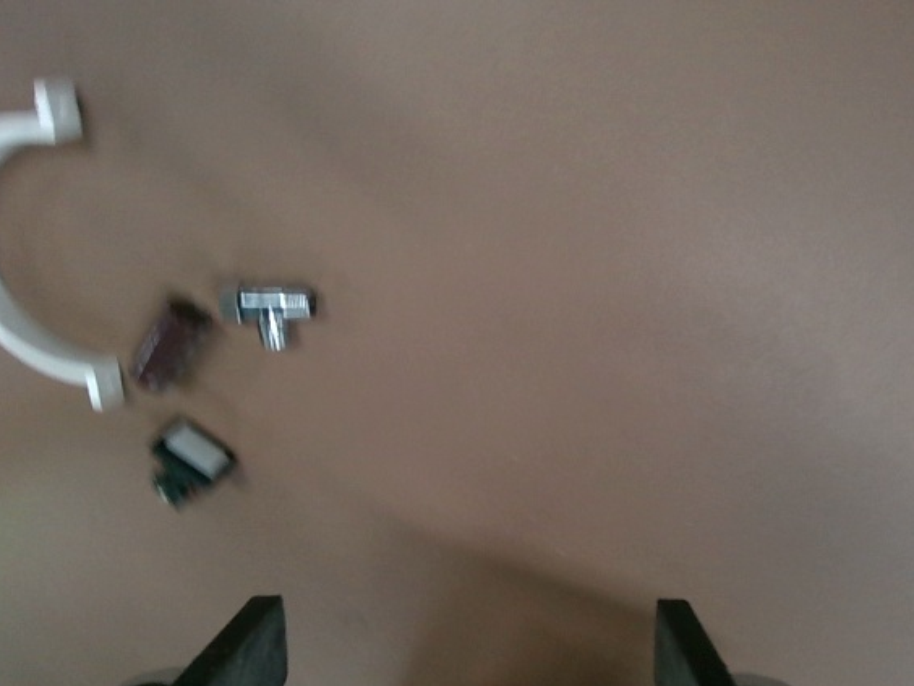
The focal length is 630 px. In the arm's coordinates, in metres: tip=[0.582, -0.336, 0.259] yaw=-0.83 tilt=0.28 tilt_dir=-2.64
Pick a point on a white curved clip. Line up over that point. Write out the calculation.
White curved clip: pixel (15, 333)
Where the gripper would land: (519, 348)
Offset right in the picture ~ -0.338 m
Offset up in the picture ~ 0.013 m
Picture right, in the arm's axes = (cos(yaw), sin(yaw)) = (cos(-0.83), sin(-0.83)) = (0.675, -0.738)
Picture up, in the arm's axes = (-sin(yaw), cos(yaw)) = (0.738, 0.675)
Move = offset right * picture right + offset up * picture up = -0.338 * (0.675, -0.738) + 0.013 * (0.738, 0.675) = (-0.219, 0.258) m
Target = tip + move = (0.582, -0.336) + (-0.219, 0.258) = (0.363, -0.078) m
Length of the move = sqrt((-0.219)**2 + 0.258**2) = 0.338 m
Already lined up (within 0.02 m)? 0.338 >= 0.02, so no
